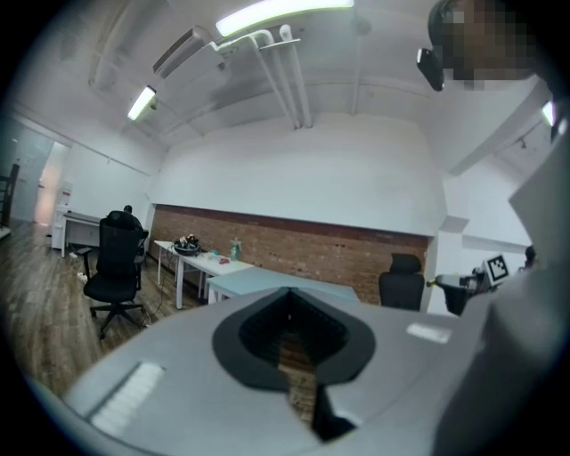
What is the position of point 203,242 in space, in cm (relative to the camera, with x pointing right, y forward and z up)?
(-135.4, 198.7, -27.4)

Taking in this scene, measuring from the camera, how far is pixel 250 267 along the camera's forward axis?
62.25 inches

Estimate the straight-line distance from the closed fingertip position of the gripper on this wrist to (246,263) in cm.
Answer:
176.6

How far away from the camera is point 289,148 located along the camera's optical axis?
1.657m

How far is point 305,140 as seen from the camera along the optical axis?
5.296ft

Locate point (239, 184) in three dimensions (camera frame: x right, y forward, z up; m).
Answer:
(-0.666, 1.788, 0.576)

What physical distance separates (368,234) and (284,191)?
3.588ft

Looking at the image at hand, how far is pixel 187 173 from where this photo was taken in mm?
2224

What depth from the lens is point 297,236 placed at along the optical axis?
160.3 centimetres

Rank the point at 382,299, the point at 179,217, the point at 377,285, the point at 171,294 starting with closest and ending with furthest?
1. the point at 382,299
2. the point at 377,285
3. the point at 171,294
4. the point at 179,217

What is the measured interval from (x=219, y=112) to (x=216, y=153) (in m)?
0.733

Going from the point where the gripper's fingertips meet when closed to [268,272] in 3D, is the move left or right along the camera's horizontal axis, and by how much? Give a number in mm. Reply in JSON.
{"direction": "left", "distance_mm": 217}

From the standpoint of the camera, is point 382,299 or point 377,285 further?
point 377,285

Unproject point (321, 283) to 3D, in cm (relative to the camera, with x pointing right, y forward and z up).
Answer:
(36.6, 136.0, -62.0)

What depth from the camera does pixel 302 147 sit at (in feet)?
5.282

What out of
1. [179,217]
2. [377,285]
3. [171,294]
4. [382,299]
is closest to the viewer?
[382,299]

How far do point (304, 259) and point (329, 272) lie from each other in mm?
332

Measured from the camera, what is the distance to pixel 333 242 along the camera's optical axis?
148.2 centimetres

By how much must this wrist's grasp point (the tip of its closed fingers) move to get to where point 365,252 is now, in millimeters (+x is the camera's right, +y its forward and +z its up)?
(870, 1261, -244)

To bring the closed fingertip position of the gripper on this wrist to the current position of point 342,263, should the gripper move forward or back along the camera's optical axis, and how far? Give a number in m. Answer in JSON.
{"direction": "forward", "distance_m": 1.312}

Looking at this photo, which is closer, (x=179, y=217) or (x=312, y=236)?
(x=312, y=236)

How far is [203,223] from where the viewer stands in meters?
2.043

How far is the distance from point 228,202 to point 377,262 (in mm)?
2025

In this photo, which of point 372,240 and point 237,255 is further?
point 237,255

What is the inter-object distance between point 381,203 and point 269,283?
140.4cm

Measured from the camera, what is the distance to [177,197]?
2205 millimetres

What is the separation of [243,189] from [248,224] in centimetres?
49.0
